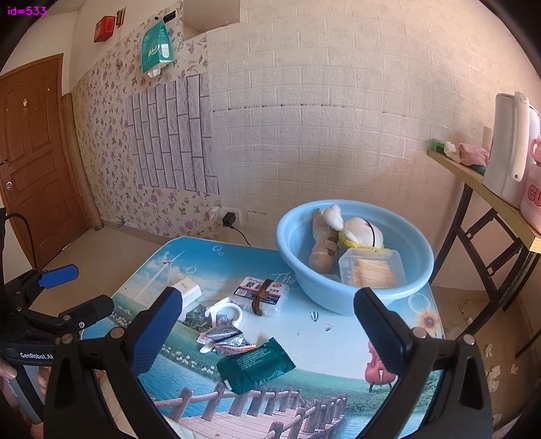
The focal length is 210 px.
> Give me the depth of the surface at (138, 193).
approximately 47.8 inches
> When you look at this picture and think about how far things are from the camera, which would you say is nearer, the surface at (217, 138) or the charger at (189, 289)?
the charger at (189, 289)
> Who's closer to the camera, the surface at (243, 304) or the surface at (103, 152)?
the surface at (243, 304)
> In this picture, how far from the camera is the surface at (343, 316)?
approximately 10.9 inches
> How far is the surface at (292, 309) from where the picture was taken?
approximately 11.7 inches
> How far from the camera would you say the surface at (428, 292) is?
approximately 11.4 inches
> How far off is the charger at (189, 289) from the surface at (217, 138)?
approximately 28.8 inches
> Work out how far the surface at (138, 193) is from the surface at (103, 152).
approximately 20.1 inches
